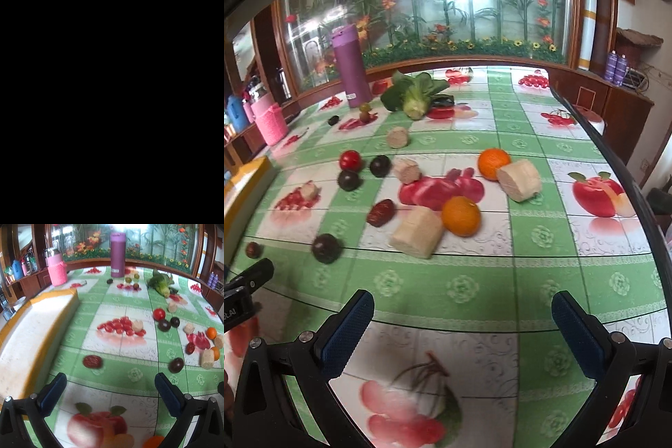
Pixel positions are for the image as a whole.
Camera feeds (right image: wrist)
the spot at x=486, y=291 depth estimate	5.7in.
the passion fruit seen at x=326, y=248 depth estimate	6.3in.
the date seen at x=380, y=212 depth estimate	7.3in.
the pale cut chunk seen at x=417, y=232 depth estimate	5.9in.
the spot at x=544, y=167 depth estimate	8.9in.
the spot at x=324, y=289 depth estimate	6.1in.
